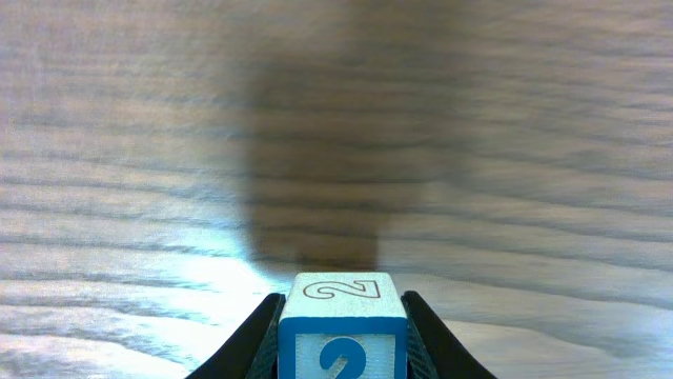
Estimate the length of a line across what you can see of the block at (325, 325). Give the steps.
Real size ≈ 2.8 cm
Opposite edges: (279, 325), (406, 325)
Size in the image = 406 - 279 = 127 px
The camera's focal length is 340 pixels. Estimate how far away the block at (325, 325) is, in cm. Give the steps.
Depth = focal length * real size / size in the image = 340 * 2.8 / 127 = 7.5 cm
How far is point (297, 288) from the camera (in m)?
0.090
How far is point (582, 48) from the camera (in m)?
0.113
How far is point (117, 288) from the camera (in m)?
0.116
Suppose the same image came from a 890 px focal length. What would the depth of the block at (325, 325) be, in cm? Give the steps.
Depth = focal length * real size / size in the image = 890 * 2.8 / 127 = 19.6 cm
